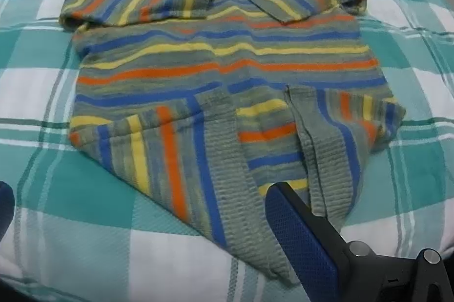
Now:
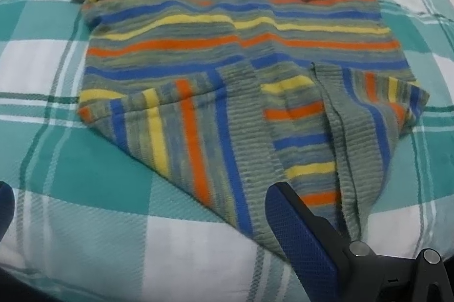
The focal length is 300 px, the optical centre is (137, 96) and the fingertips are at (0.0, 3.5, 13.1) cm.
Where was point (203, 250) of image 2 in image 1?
[183, 260]
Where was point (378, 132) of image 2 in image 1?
[348, 150]
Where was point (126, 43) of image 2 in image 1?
[113, 72]
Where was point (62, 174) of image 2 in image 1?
[55, 193]
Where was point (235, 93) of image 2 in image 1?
[212, 118]
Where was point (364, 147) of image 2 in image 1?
[334, 164]
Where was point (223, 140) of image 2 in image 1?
[200, 161]
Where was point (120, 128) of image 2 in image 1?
[106, 152]
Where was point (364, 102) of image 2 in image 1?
[337, 121]
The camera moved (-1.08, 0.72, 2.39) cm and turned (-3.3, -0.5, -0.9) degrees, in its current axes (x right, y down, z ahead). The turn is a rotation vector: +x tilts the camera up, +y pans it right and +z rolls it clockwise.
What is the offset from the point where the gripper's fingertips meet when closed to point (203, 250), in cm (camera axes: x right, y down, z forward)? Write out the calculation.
Match in image 1: (183, 260)
Lens distortion: too large to triangulate
Depth ~ 17.6 cm
Right of the camera ~ 4.4 cm
Down from the camera ~ 10.2 cm
Offset = (right, down, depth) - fingertips = (4.4, 10.2, 17.6) - (0.0, 3.5, 13.1) = (4.4, 6.7, 4.5) cm
If I closed now, would that point be between the fingertips? no
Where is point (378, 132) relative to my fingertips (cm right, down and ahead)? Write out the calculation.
Match in image 1: (348, 150)
Lens distortion: too large to triangulate
Depth ~ 17.0 cm
Right of the camera ~ 18.0 cm
Down from the camera ~ 2.7 cm
Offset = (right, down, depth) - fingertips = (18.0, 2.7, 17.0) - (0.0, 3.5, 13.1) = (18.0, -0.8, 3.9) cm
If I closed now, would that point be between the fingertips? no
